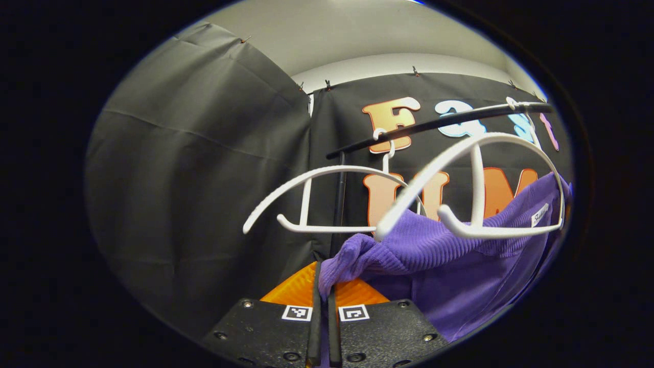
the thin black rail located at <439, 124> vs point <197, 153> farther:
point <197, 153>
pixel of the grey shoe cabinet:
can't see any grey shoe cabinet
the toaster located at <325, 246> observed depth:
can't see any toaster
